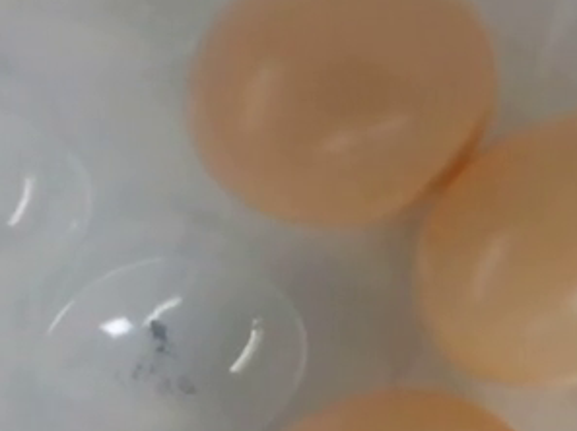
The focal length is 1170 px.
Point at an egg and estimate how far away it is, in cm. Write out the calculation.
Position in the image: (344, 82)
Edges: (203, 160), (481, 21)
Size in pixels = sqrt((481 - 203)**2 + (160 - 21)**2) = 311 px
Physical size ~ 5.3 cm
Distance = focal length * physical size / size in pixels = 1170 * 5.3 / 311 = 19.9 cm
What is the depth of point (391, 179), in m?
0.197
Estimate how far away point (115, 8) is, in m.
0.226
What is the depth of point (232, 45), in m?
0.197
